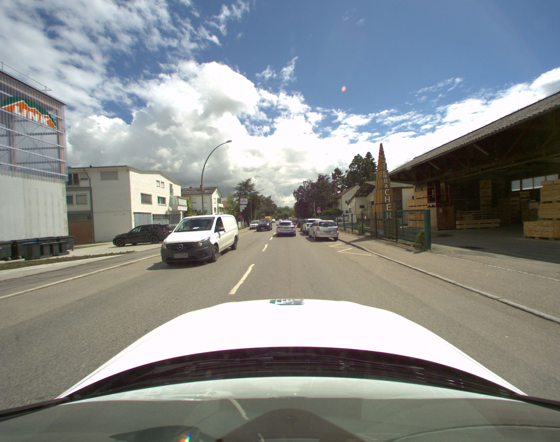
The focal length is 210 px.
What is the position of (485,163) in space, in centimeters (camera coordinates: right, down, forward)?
(1433, -395, 1488)

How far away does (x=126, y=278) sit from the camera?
242 inches

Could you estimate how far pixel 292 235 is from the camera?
64.3ft

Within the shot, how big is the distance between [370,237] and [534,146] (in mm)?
10195

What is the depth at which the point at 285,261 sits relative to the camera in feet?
25.3

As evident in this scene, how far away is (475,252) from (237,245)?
10.5 m

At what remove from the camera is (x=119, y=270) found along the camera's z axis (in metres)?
7.40

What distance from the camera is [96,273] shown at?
24.1 ft

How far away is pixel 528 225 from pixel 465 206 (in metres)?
13.8

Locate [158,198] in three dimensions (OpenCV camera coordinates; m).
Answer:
(-20.51, -3.52, 34.36)

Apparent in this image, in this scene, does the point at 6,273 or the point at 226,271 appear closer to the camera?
the point at 226,271

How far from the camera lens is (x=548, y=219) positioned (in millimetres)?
10897

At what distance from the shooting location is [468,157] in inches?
543

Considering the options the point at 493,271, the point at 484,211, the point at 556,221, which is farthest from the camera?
the point at 484,211

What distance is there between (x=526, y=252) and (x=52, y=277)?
629 inches

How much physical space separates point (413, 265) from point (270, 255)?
5.28 m

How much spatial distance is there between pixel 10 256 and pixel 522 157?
32.3m

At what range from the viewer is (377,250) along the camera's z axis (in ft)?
31.5

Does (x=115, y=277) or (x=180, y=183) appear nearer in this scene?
(x=115, y=277)

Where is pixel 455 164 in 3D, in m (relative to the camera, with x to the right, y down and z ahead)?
(14.43, -4.59, 17.66)

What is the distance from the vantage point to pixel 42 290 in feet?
18.1

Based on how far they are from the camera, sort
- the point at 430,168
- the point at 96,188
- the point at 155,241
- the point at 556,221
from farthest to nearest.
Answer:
the point at 96,188 > the point at 430,168 > the point at 155,241 > the point at 556,221

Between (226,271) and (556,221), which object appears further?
(556,221)
